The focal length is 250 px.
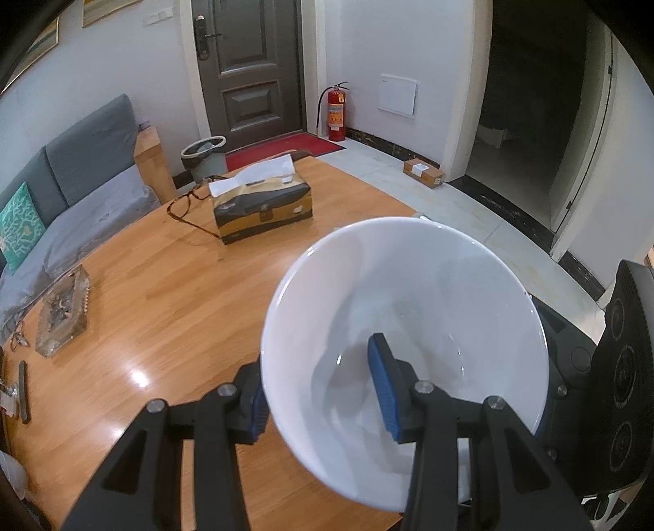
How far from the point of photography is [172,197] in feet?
2.815

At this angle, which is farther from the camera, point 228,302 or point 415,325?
point 228,302

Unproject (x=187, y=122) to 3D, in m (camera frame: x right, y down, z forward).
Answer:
(-0.912, -1.010, 1.225)

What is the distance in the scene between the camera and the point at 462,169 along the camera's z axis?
1.441 metres

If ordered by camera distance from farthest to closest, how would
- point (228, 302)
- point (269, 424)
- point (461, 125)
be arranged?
point (461, 125), point (228, 302), point (269, 424)

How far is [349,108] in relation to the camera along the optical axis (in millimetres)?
1700

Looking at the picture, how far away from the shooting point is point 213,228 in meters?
0.416

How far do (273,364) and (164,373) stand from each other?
0.269 meters

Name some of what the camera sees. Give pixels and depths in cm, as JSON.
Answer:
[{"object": "wooden table", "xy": [164, 286], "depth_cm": 33.3}]

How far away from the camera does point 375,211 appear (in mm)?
435

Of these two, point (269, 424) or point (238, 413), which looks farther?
point (269, 424)

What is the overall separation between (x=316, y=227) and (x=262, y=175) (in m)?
0.127

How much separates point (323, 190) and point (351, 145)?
1.605 m

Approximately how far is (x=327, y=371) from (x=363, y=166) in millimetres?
1660

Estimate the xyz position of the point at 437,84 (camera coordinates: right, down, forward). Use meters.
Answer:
(0.661, -1.140, 1.045)

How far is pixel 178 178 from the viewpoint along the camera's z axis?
1.436m

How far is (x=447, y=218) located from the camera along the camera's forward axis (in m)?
1.203

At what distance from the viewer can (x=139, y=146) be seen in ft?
2.388
